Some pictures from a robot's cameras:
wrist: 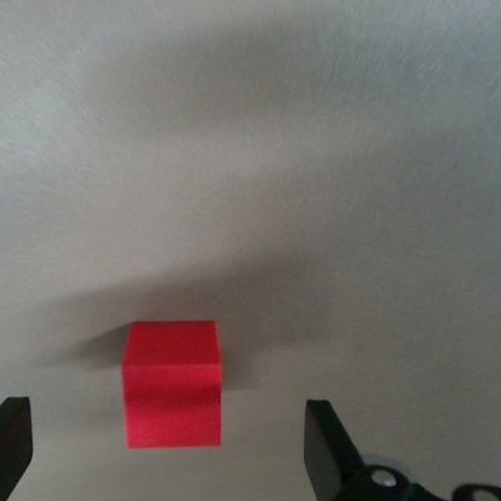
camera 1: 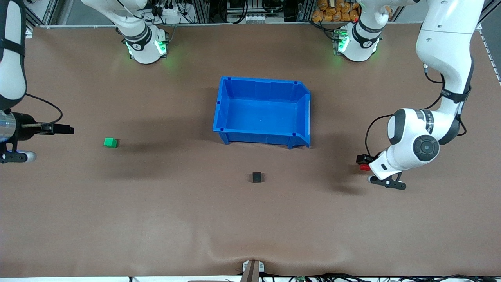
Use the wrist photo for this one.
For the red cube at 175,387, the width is 33 mm.
